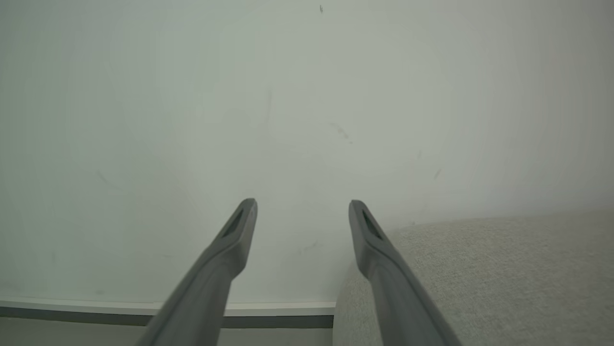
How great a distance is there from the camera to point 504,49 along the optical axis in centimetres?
30.0

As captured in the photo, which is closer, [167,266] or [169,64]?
[169,64]

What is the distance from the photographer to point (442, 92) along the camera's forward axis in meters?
0.326

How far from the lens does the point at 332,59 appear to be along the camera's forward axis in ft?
1.047

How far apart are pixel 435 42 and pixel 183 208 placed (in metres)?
0.469

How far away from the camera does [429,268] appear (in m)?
0.199

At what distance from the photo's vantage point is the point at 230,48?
320 mm

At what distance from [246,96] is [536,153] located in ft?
1.496

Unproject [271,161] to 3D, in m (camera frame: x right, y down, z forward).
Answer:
(-0.054, -0.048, 0.379)

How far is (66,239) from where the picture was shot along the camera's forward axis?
45.9 cm

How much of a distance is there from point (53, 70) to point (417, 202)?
2.011 feet

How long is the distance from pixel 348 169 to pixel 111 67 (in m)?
0.387

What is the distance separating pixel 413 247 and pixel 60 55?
54.9 cm

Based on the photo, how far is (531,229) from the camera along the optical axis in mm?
217

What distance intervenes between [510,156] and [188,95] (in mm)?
503

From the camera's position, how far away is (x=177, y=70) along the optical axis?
0.334 metres

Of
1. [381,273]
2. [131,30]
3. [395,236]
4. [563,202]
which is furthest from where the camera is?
[563,202]

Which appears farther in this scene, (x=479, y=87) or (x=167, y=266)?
(x=167, y=266)

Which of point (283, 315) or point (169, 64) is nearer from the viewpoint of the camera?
point (169, 64)

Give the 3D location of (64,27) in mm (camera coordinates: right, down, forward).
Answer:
(-348, -238, 316)

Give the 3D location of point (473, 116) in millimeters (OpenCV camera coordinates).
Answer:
(247, -110, 336)

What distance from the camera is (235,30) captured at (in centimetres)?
31.2

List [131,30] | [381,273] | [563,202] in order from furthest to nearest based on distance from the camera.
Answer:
[563,202] → [131,30] → [381,273]
